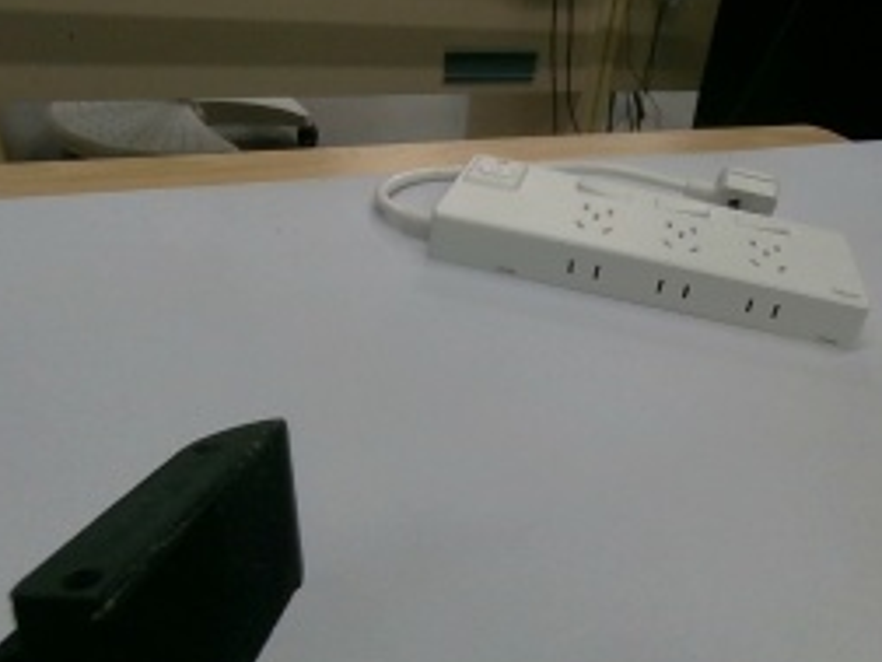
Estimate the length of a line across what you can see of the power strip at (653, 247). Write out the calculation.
Real size ≈ 21.2 cm
Endpoints: (438, 201), (865, 294)
Size in pixels = √((865 − 438)² + (294 − 201)²) = 437 px
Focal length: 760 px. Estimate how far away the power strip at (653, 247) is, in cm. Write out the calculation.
Distance = focal length × real size / size in pixels = 760 × 21.2 / 437 = 36.9 cm
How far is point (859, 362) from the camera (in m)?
0.36
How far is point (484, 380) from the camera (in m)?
0.31
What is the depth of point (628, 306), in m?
0.37
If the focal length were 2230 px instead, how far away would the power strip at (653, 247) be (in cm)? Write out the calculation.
Distance = focal length × real size / size in pixels = 2230 × 21.2 / 437 = 108.2 cm
